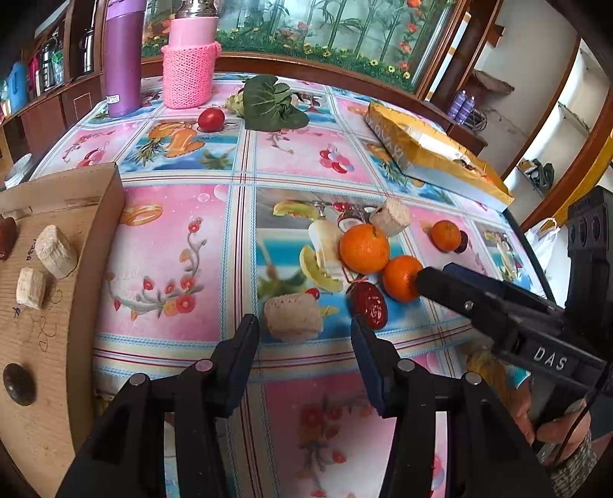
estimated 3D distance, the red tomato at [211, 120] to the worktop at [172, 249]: 17 centimeters
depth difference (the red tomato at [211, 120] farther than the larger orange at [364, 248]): 7 centimeters
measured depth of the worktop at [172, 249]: 14 centimeters
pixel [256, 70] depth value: 84 centimeters
